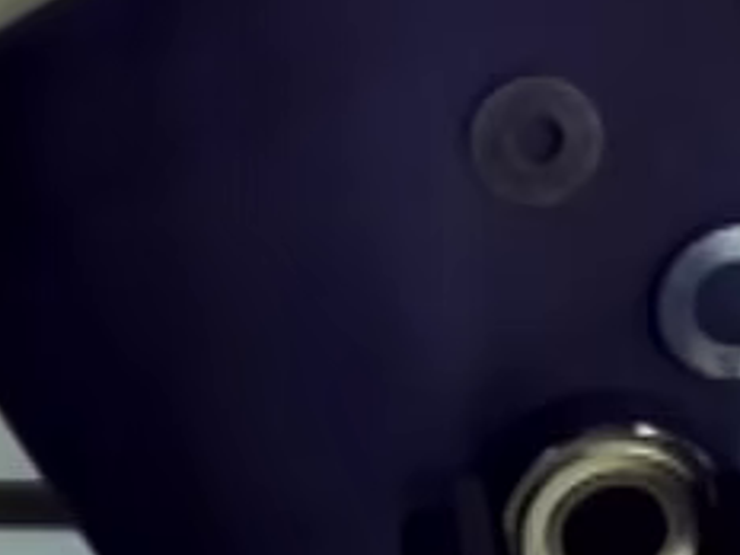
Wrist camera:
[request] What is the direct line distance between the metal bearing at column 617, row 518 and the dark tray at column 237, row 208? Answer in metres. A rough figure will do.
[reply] 0.07 metres
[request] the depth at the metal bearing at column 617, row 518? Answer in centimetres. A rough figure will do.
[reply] 17 centimetres
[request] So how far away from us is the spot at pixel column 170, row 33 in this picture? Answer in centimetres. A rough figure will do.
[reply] 16 centimetres
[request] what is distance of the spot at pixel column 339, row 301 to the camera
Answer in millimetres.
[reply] 171 millimetres
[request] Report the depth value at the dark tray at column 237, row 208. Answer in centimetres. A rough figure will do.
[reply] 17 centimetres
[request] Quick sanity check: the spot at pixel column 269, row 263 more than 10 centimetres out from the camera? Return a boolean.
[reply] True
